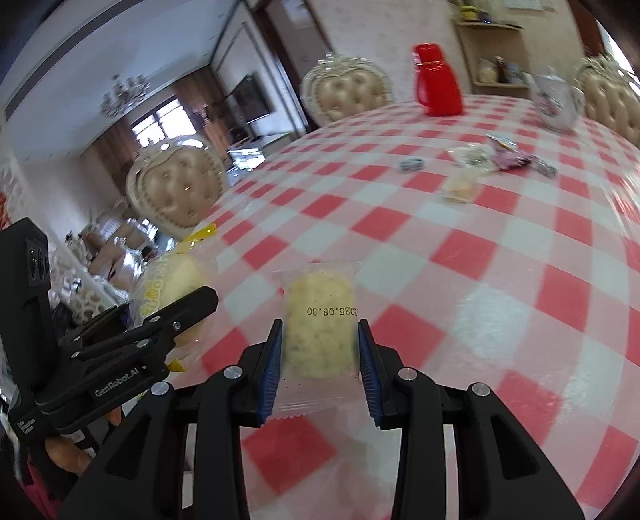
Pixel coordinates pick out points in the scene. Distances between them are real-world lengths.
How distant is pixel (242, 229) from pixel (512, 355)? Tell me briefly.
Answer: Close to 41.4 cm.
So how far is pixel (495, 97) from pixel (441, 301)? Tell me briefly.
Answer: Around 103.3 cm.
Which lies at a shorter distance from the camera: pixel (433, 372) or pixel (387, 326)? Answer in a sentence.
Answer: Pixel (433, 372) sits closer.
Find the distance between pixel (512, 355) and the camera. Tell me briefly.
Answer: Looks like 12.4 cm.
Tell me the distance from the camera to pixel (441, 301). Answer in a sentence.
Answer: I'd estimate 18.1 cm.
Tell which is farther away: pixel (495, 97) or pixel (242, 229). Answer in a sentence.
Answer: I think pixel (495, 97).
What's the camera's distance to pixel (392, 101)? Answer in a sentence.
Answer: I'd estimate 119.8 cm.
